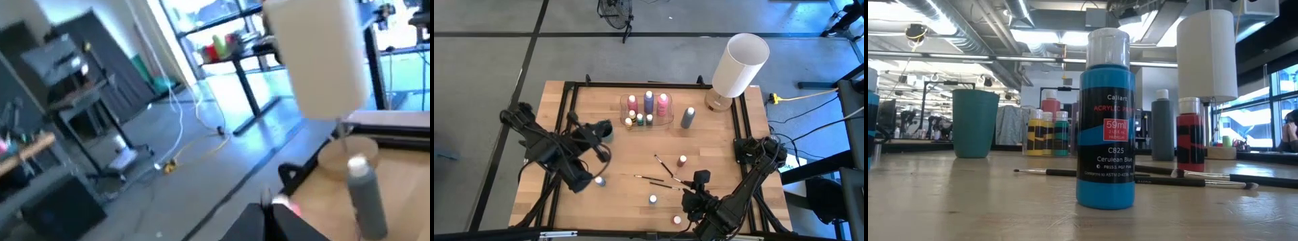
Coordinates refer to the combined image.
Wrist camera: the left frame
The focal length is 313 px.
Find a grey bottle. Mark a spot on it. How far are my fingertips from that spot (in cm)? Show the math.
Where the fingertips would meet: at (263, 217), depth: about 11.0 cm
Grey bottle: at (366, 203), depth: about 51.5 cm
Forward = object depth - fingertip depth = 51.5 - 11.0 = 40.5 cm
Right of the fingertips: about 20.9 cm
Down from the fingertips: about 4.8 cm
Straight-line distance = sqrt(forward^2 + right^2 + down^2) = sqrt(40.5^2 + 20.9^2 + 4.8^2) = 45.8 cm
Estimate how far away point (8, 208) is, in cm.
253.4
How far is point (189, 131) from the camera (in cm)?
372.0
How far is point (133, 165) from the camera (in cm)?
353.9
